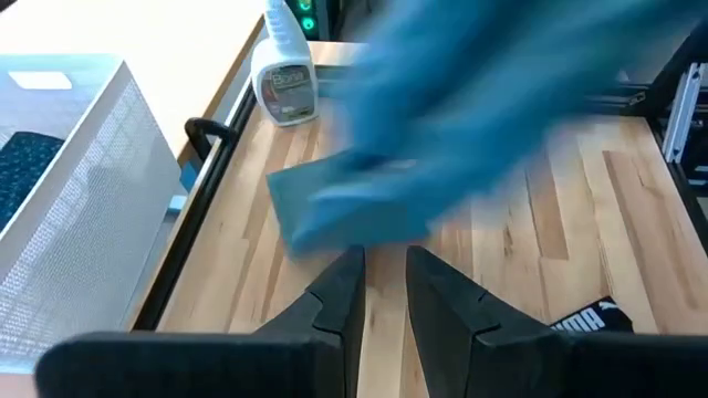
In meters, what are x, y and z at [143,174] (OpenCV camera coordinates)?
(-0.285, -0.038, 0.476)

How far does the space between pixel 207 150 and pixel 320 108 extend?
22.6cm

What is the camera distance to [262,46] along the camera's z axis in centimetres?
59.0

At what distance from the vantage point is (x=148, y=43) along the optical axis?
858 millimetres

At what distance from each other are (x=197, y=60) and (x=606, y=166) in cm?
85.4

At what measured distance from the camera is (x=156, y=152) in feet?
1.652

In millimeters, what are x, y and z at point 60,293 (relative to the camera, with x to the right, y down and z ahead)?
(-306, 94, 366)

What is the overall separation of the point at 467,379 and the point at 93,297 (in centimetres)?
48.7

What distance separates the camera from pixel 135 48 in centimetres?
85.0

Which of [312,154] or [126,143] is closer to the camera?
[126,143]

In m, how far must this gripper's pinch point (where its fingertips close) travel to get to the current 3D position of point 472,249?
0.438

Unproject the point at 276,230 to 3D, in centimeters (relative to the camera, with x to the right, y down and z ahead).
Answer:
(-12.4, 4.3, 54.9)

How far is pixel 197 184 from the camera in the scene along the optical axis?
0.587 m

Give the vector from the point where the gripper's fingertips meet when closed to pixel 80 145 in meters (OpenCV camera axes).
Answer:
(-0.295, -0.078, 0.256)

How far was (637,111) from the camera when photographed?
0.642 metres

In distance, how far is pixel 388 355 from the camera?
440mm

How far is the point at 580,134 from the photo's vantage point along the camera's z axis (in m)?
0.632

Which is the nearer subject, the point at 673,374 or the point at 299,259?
the point at 673,374

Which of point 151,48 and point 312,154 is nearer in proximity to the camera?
point 312,154

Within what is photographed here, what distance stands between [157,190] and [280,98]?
251 mm

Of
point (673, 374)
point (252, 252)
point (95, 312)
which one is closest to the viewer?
point (673, 374)

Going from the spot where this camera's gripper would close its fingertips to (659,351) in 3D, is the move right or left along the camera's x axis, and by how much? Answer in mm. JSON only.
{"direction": "right", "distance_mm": 20}

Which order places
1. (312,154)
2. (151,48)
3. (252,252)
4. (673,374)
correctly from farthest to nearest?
(151,48)
(312,154)
(252,252)
(673,374)

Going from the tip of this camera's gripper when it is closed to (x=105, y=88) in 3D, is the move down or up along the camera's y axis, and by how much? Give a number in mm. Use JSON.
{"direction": "up", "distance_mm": 146}

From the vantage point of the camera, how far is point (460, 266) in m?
0.501

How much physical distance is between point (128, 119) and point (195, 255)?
0.680 feet

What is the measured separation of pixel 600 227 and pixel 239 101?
0.664 metres
